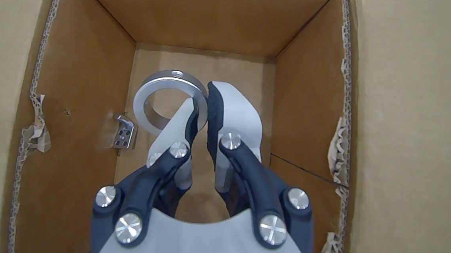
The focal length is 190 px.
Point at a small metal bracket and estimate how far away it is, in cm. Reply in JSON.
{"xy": [124, 134], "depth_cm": 26.3}
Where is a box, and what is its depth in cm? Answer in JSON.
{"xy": [199, 19], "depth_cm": 20.6}
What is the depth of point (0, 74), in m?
0.131
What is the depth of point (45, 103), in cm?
14.7
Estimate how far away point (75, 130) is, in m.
0.184
